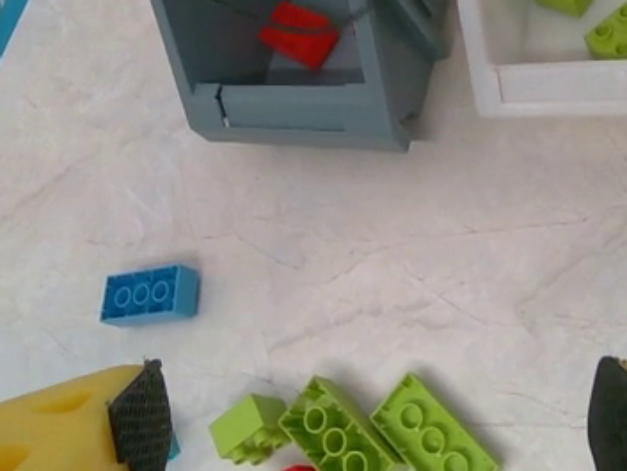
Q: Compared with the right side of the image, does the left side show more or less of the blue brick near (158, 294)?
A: more
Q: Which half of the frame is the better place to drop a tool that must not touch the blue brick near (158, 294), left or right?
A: right
